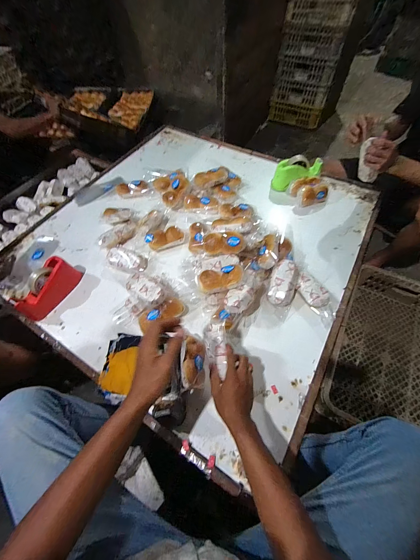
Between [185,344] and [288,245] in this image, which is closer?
[185,344]

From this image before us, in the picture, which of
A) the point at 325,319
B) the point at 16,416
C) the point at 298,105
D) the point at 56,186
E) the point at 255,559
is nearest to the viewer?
the point at 255,559

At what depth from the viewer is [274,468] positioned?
0.383 meters

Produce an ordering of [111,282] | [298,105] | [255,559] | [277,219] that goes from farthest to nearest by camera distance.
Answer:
[298,105] > [277,219] > [111,282] > [255,559]

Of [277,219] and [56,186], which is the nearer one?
[277,219]

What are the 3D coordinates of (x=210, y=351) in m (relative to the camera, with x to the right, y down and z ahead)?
(0.002, 0.166, 0.533)

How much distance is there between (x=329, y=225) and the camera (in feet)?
2.892

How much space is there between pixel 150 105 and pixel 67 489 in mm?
2206

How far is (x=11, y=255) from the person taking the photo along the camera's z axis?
0.890 meters

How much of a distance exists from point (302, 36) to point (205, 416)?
7.137 feet

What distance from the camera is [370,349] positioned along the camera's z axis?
891mm

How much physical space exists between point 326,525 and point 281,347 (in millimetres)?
349

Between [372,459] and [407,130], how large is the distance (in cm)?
116.9

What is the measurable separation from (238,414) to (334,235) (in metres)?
0.717

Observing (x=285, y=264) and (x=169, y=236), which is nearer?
(x=285, y=264)

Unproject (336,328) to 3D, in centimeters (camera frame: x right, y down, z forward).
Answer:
(36.7, 14.0, 66.7)

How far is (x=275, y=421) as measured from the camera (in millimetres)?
556

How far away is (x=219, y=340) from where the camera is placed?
523 millimetres

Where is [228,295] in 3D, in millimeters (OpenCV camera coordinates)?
(52, 45, 648)

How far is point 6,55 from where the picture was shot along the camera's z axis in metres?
1.480

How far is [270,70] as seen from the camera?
148.5cm

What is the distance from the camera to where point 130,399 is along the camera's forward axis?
34.6 centimetres

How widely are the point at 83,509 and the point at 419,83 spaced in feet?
5.018
